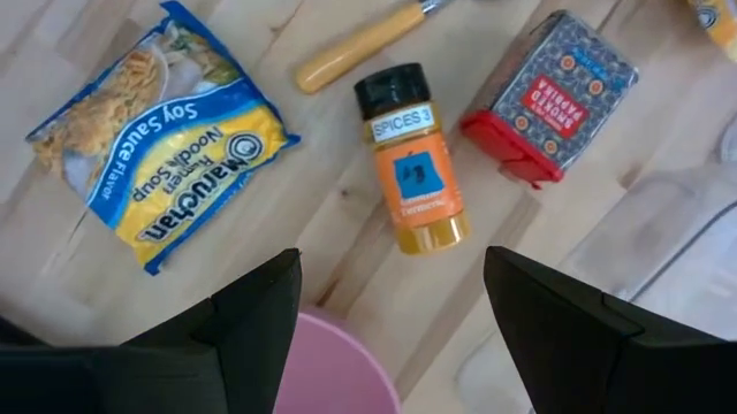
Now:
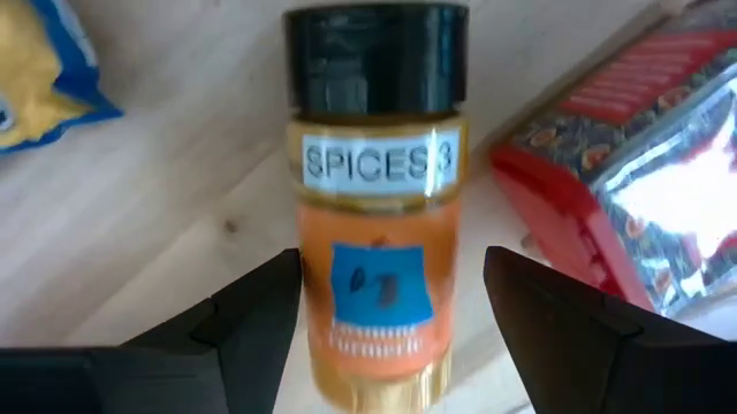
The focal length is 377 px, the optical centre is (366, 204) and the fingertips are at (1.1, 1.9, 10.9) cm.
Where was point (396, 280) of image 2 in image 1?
[422, 168]
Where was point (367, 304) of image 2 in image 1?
[413, 184]
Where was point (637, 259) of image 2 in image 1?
[530, 139]
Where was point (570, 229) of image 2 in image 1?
[494, 134]
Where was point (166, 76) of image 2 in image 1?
[311, 125]
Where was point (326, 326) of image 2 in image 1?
[399, 207]
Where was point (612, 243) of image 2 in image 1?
[512, 133]
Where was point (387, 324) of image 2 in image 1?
[424, 193]
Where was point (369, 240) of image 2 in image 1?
[406, 153]
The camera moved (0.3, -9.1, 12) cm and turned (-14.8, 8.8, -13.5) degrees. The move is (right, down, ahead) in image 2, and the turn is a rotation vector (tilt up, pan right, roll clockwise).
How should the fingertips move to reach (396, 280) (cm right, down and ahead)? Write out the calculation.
Same point in image 1: (422, 168)
Lens distortion: small
Without the rotation = (422, 168) rotated by (14.8, -8.8, 13.5) degrees = (384, 75)
Shift in y = 75 - 280 = -205 px
Pixels from centre = 75 - 204 = -129 px
Depth = (focal length * move down - pixels from centre * move ahead) / shift = (377 * (-9.1) - (-129) * 12) / (-205) = (-3430.7 - (-1548)) / (-205) = -1882.7 / (-205) = 9.2 cm
Right of the camera = (x - centre x) * depth / focal length = (396 - 366) * 9.2 / 377 = 0.7 cm
Down from the camera = (y - centre y) * depth / focal length = (280 - 204) * 9.2 / 377 = 1.9 cm
From the fingertips = (right, down, depth) - fingertips = (0.7, 1.9, 9.2) - (1.1, 1.9, 10.9) = (-0.4, 0.0, -1.7) cm
Between the fingers? yes
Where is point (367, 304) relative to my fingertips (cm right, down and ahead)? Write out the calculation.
Same point in image 1: (413, 184)
Lens distortion: small
Without the rotation = (413, 184) rotated by (14.8, -8.8, 13.5) degrees = (371, 89)
Shift in y = 89 - 304 = -215 px
Pixels from centre = 89 - 204 = -115 px
Depth = (focal length * move down - pixels from centre * move ahead) / shift = (377 * (-9.1) - (-115) * 12) / (-215) = (-3430.7 - (-1380)) / (-215) = -2050.7 / (-215) = 9.5 cm
Right of the camera = (x - centre x) * depth / focal length = (367 - 366) * 9.5 / 377 = 0.0 cm
Down from the camera = (y - centre y) * depth / focal length = (304 - 204) * 9.5 / 377 = 2.5 cm
From the fingertips = (right, down, depth) - fingertips = (0.0, 2.5, 9.5) - (1.1, 1.9, 10.9) = (-1.1, 0.6, -1.4) cm
Between the fingers? yes
